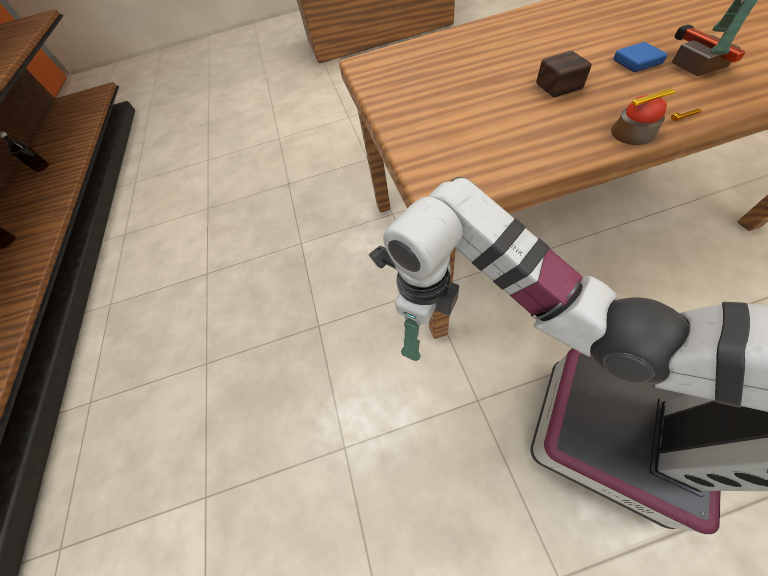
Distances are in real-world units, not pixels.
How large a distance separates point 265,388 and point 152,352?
0.655 metres

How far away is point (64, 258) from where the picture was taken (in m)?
1.880

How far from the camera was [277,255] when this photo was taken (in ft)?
5.933

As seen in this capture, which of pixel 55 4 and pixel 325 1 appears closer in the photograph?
pixel 325 1

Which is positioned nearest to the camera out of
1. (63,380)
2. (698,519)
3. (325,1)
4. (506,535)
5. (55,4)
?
(698,519)

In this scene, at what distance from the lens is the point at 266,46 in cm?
336.3

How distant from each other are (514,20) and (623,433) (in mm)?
1501

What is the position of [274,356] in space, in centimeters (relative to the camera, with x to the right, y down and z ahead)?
(-50.6, 31.6, 148.4)

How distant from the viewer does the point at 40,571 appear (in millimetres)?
1159

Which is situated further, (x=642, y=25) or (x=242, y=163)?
(x=242, y=163)

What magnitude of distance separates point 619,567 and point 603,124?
1.289 m

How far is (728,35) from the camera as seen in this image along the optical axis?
0.693 metres

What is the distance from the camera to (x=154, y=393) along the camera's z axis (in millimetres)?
1465

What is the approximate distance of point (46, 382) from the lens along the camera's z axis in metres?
1.460

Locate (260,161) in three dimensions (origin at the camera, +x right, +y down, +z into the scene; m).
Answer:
(-0.885, -0.906, 2.302)

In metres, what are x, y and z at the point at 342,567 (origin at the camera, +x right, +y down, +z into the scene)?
(-0.136, 0.917, 1.054)

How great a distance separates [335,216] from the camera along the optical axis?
1.911 m

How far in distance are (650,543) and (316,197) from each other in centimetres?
211.0

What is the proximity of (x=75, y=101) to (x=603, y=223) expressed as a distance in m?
3.984

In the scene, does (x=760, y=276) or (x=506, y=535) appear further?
(x=760, y=276)

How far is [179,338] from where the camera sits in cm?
160.4

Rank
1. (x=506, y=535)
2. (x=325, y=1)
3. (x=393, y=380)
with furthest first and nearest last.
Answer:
1. (x=325, y=1)
2. (x=393, y=380)
3. (x=506, y=535)

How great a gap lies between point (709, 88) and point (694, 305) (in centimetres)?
88.7
